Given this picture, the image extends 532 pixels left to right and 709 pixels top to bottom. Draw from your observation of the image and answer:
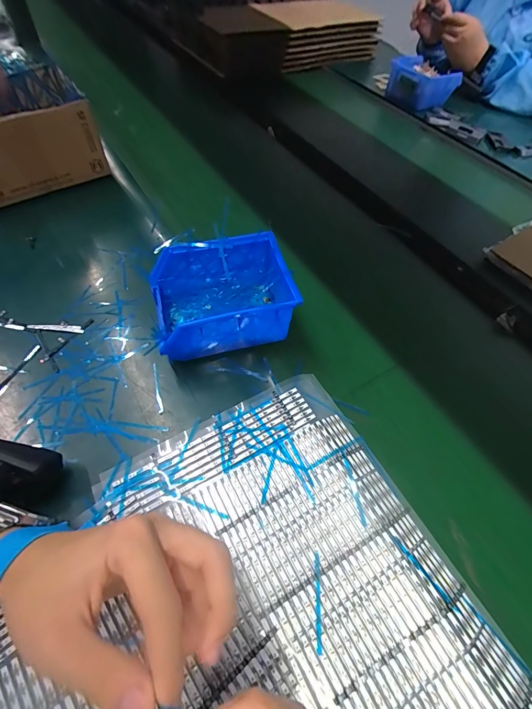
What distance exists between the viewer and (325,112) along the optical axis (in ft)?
2.90

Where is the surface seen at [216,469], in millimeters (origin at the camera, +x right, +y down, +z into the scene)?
(-44, 102, 300)

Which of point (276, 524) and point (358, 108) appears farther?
point (358, 108)

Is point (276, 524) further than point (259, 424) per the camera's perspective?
No

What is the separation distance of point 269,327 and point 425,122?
73.0 cm

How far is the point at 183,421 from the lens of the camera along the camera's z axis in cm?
32.5

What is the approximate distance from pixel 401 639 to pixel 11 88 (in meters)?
0.82

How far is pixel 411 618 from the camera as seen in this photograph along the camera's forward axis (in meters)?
0.24

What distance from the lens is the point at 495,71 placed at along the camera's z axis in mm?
829

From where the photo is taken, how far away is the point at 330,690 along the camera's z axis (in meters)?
0.22

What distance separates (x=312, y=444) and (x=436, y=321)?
11.86 inches

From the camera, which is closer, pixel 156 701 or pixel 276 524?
pixel 156 701

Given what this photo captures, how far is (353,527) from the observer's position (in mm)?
276

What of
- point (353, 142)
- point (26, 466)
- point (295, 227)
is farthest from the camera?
point (353, 142)

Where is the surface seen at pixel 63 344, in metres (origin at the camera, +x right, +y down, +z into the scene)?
(-0.222, -0.011, 0.372)

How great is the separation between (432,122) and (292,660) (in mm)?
957

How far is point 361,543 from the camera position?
0.27 metres

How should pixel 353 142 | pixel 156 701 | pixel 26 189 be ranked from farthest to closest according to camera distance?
1. pixel 353 142
2. pixel 26 189
3. pixel 156 701

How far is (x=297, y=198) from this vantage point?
75.4 cm

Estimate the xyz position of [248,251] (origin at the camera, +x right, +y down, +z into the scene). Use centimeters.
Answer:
(-2.0, -11.5, 38.1)

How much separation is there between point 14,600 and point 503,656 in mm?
317

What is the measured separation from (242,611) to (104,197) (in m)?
0.58

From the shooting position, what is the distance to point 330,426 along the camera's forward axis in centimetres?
32.3
